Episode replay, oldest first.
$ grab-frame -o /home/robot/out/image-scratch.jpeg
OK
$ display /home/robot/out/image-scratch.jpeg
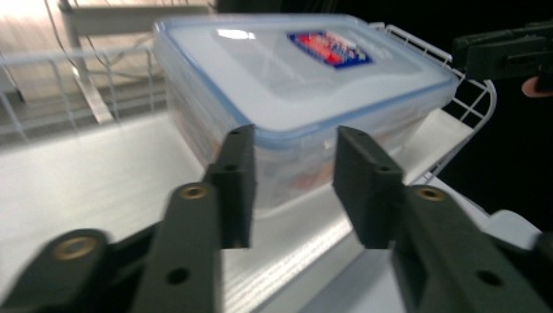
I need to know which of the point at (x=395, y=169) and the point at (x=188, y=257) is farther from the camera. the point at (x=395, y=169)
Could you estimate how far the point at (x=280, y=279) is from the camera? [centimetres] 14.2 cm
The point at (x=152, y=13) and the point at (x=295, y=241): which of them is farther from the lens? the point at (x=152, y=13)
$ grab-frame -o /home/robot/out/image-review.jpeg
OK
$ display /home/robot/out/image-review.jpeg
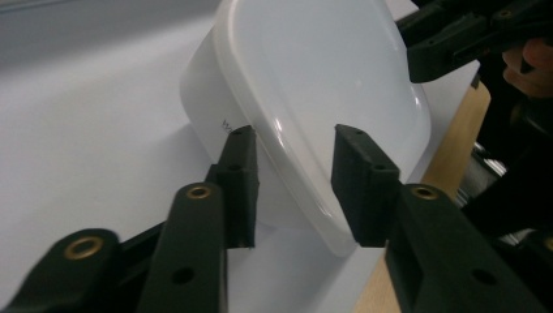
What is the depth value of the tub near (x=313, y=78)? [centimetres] 15.0 cm
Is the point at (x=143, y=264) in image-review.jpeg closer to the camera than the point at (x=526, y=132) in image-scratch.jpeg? yes
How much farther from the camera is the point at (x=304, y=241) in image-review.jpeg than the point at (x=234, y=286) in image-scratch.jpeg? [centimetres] 3.4 cm
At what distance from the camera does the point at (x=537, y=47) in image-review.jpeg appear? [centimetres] 17.6 cm
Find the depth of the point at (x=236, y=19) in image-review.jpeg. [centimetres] 11.4 cm
